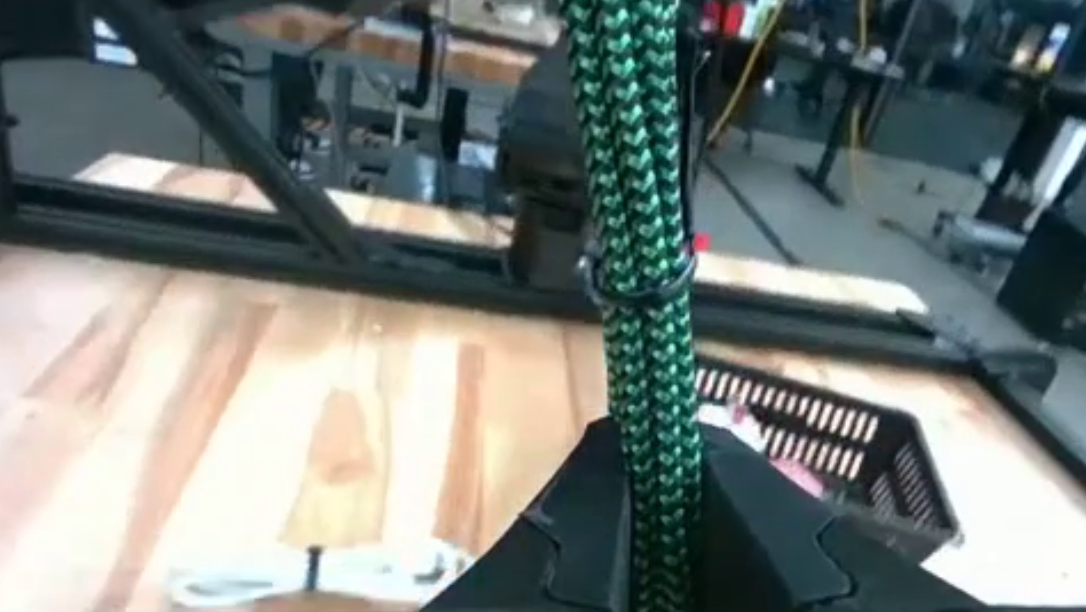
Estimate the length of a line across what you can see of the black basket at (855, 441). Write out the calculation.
Real size ~ 13.8 cm
Edges: (748, 367), (956, 524)
Size in pixels = sqrt((956 - 748)**2 + (524 - 367)**2) = 261 px
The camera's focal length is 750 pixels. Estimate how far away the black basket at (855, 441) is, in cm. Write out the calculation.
Depth = focal length * real size / size in pixels = 750 * 13.8 / 261 = 39.7 cm
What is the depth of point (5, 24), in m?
0.427
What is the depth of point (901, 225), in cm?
412.9
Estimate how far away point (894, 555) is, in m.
0.069
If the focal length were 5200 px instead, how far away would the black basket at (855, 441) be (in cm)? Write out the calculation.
Depth = focal length * real size / size in pixels = 5200 * 13.8 / 261 = 274.9 cm
